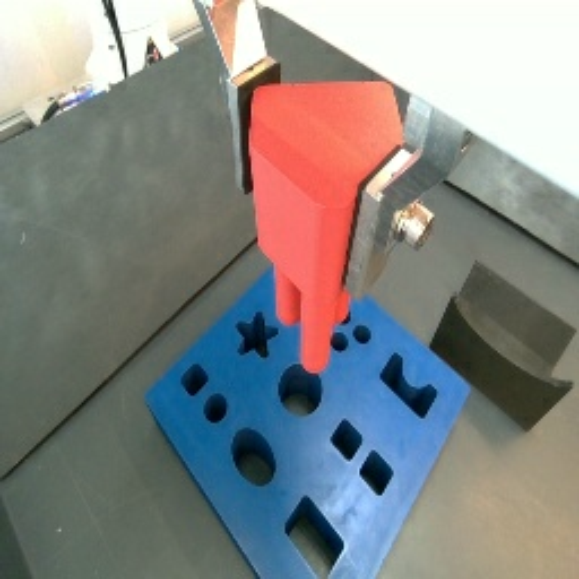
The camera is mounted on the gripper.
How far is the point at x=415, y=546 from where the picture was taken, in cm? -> Approximately 32.3 cm.
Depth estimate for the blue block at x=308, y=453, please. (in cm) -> Approximately 31.4 cm.
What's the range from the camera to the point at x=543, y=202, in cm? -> Approximately 50.0 cm.
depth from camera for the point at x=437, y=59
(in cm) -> Approximately 6.9 cm.
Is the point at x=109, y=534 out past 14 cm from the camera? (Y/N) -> Y.
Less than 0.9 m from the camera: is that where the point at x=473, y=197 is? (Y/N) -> Y.
